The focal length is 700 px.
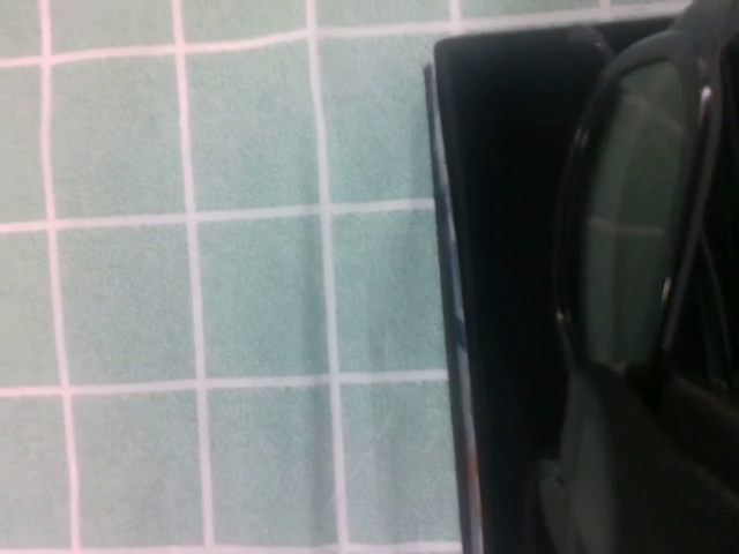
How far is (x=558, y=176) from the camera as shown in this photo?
0.196 meters

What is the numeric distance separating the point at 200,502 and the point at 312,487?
0.121ft

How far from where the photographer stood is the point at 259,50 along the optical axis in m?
0.232

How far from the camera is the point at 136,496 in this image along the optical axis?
0.230 m

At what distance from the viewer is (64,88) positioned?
0.775 feet

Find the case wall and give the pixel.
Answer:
(453, 290)

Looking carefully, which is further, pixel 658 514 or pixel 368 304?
pixel 368 304

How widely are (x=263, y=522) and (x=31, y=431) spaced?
8.2cm

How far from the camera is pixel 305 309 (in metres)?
0.230

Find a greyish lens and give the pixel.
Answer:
(629, 231)

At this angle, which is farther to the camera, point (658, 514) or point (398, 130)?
point (398, 130)

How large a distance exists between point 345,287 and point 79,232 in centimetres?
9.1

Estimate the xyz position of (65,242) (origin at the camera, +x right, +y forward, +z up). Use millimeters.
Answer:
(-100, 234, 16)

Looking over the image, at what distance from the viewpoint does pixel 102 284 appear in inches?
9.25

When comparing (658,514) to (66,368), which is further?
(66,368)

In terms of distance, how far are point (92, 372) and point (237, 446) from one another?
0.053m

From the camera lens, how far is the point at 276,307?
0.230 meters

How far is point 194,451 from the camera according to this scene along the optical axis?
0.230 meters

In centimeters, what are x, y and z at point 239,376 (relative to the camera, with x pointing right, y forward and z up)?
(-4.2, 23.0, -2.8)
